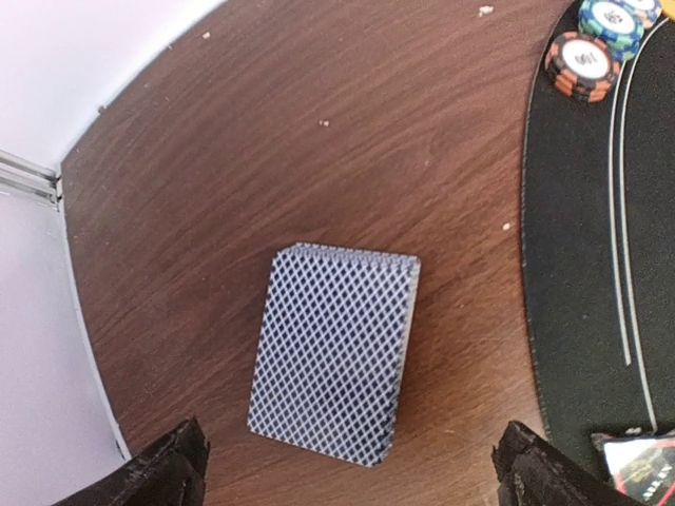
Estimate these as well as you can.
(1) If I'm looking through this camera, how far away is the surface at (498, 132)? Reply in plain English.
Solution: From the lens, the surface at (498, 132) is about 158 millimeters away.
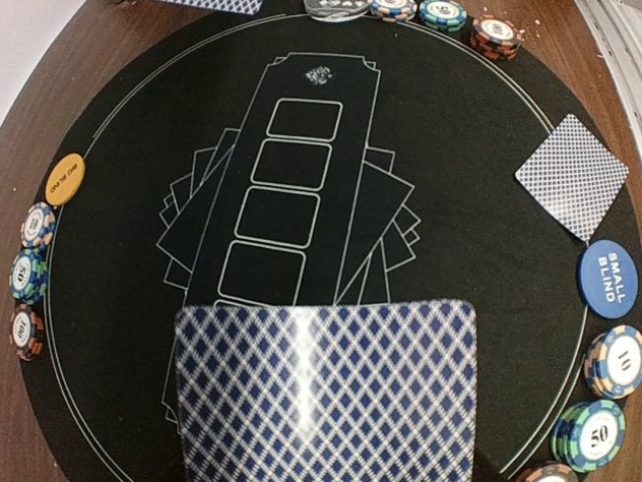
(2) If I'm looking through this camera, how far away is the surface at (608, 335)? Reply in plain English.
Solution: From the lens, the surface at (608, 335) is about 135 millimeters away.
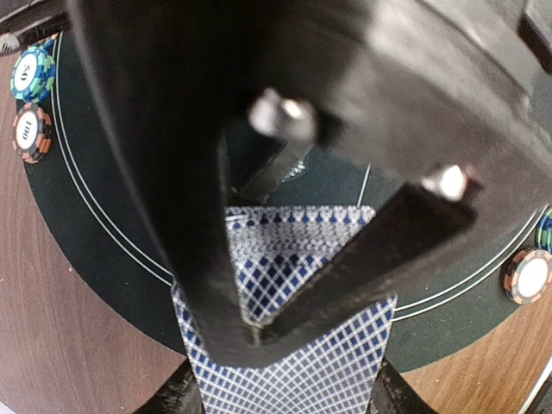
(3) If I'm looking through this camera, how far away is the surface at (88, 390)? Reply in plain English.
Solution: From the lens, the surface at (88, 390) is about 189 millimeters away.
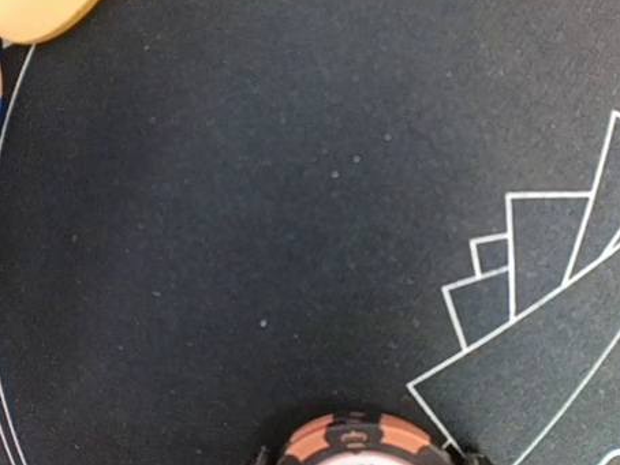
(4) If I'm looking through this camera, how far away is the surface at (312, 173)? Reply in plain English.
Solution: From the lens, the surface at (312, 173) is about 86 millimeters away.
